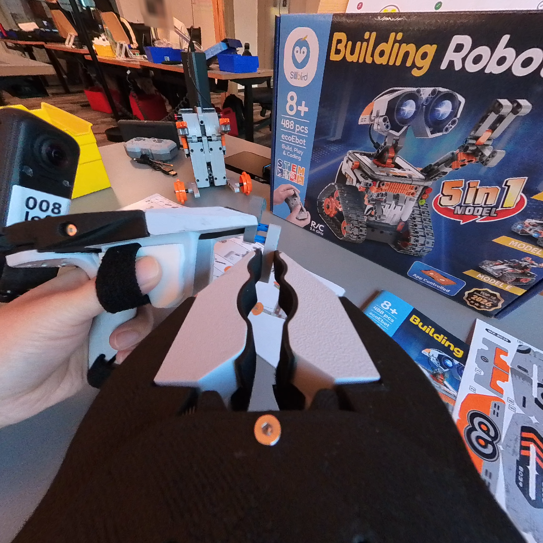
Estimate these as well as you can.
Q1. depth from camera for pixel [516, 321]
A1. 24.8 cm

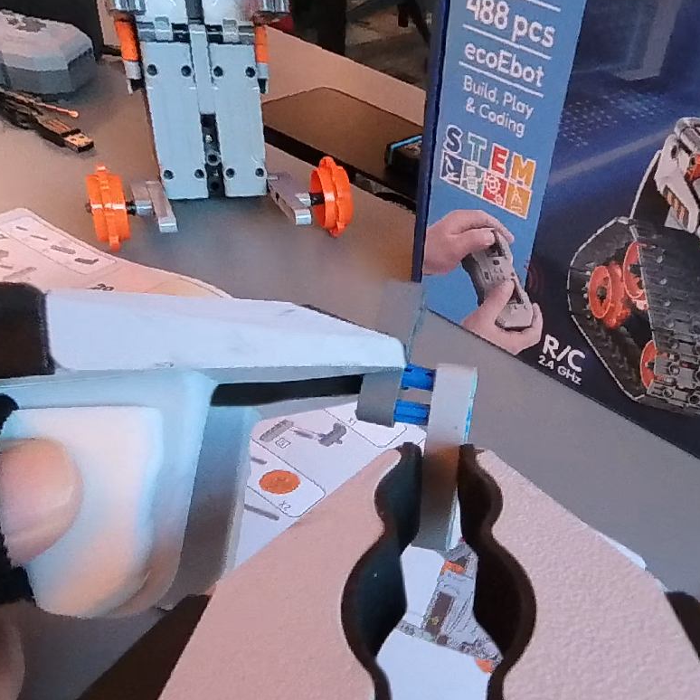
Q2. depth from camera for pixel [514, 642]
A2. 8.9 cm

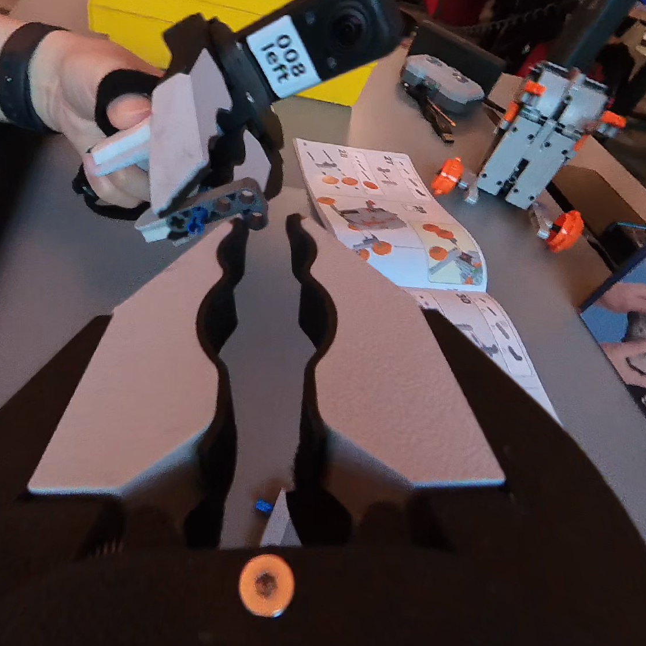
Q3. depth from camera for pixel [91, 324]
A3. 8.9 cm

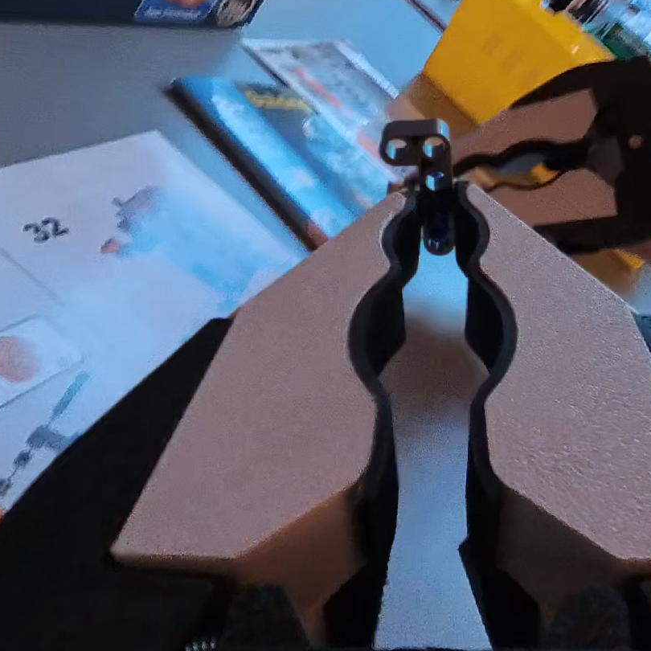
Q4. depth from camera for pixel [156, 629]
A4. 6.6 cm

